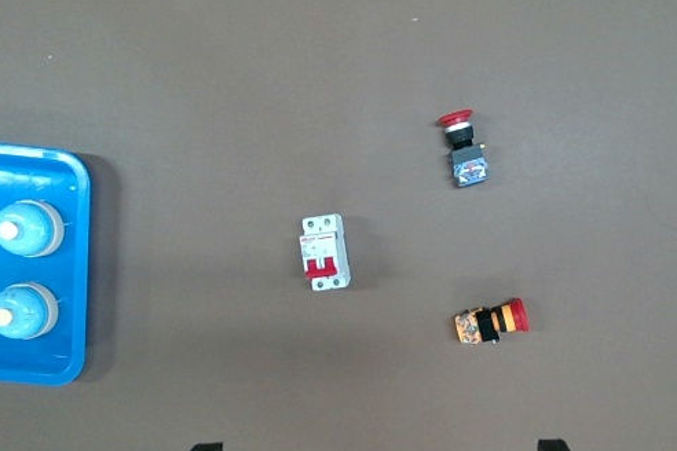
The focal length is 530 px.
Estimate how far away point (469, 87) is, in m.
0.579
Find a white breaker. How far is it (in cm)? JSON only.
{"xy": [322, 241], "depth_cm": 53.6}
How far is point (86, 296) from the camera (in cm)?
58.4
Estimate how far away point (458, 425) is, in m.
0.621
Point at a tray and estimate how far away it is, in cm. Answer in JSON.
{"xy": [10, 172], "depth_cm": 59.7}
